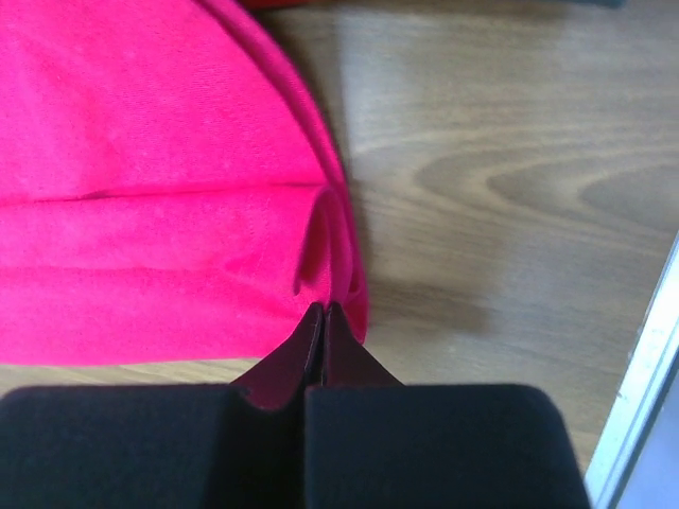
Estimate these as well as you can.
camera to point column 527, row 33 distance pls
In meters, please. around 0.117 meters
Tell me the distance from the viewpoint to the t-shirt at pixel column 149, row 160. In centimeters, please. around 15.6 centimeters
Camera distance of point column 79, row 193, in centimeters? around 16.5 centimeters
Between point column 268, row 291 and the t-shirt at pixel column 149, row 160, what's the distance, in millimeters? around 67 millimeters
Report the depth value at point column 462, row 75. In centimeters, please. around 12.5 centimeters
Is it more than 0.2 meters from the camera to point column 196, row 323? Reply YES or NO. NO
